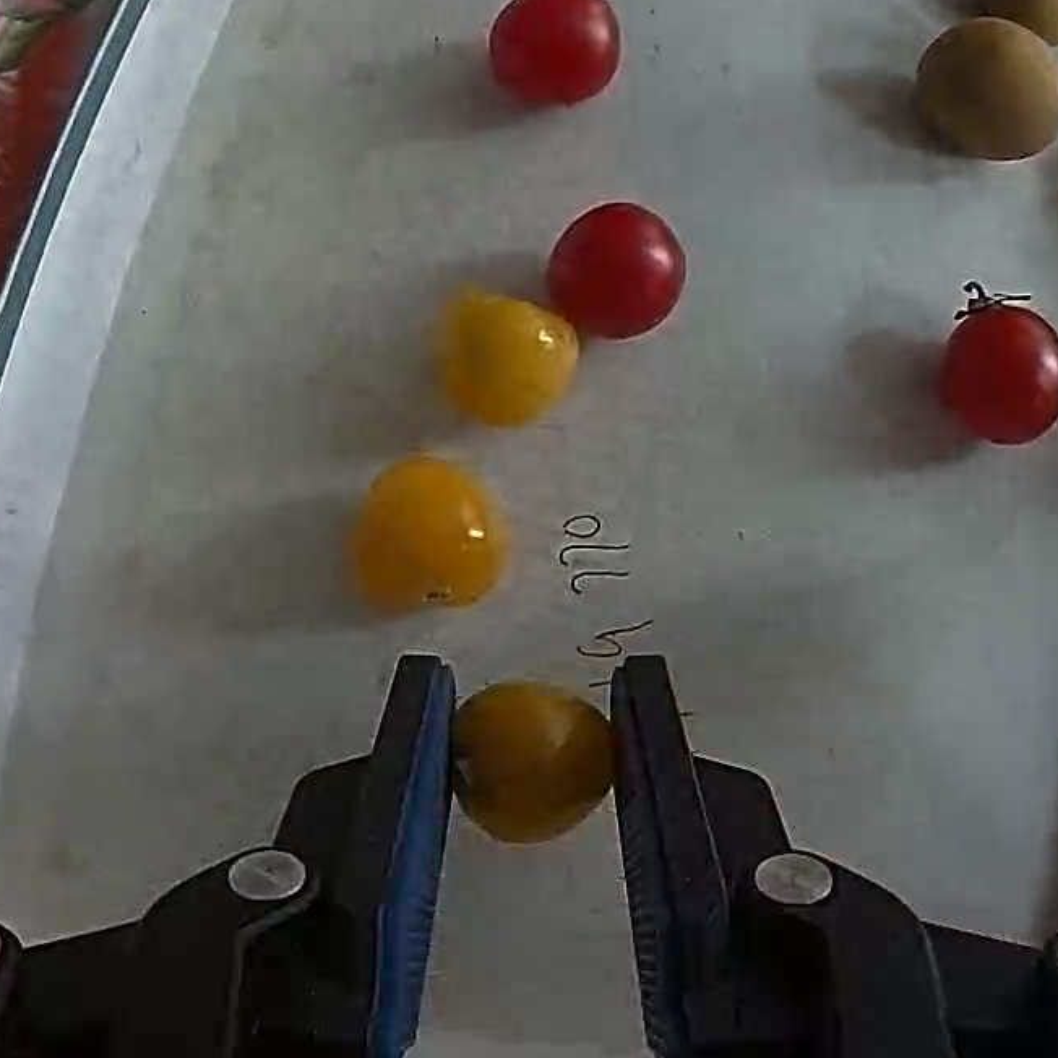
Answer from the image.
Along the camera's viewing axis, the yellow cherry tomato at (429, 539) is 5.1 in out.
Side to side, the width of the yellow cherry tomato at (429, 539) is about 0.8 in.
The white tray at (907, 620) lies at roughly 5.8 in from the camera.
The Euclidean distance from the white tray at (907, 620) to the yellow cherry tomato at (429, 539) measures 3.0 in.
